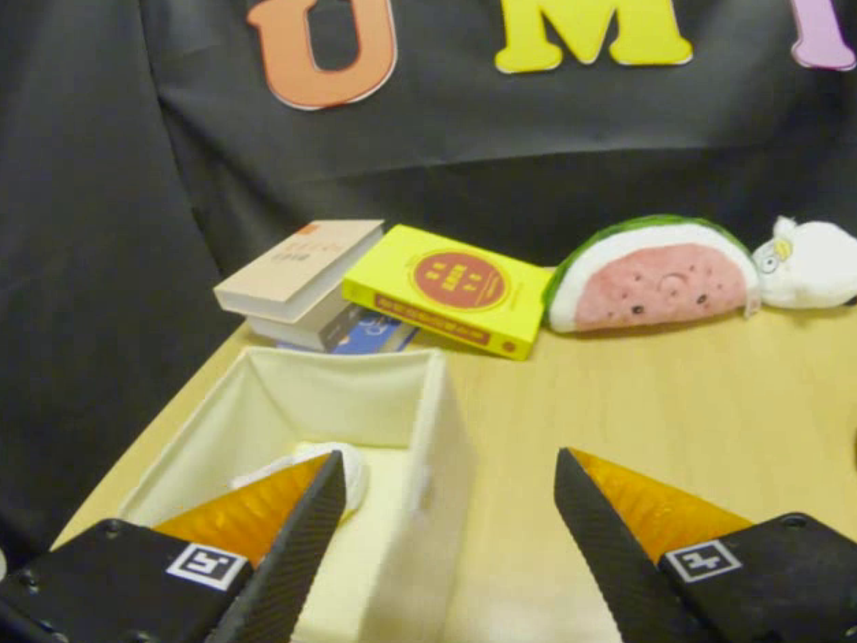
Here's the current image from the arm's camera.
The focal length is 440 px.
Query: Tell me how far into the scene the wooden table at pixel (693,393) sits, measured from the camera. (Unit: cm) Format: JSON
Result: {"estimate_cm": 42.5}
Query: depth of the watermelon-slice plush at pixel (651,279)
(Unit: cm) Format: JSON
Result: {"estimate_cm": 50.8}
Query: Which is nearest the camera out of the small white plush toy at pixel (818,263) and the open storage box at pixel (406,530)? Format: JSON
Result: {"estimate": "open storage box"}
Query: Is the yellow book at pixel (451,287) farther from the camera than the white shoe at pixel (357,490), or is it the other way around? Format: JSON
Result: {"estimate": "yellow book"}
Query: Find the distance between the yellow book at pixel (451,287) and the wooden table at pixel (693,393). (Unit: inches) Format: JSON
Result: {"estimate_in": 13.3}
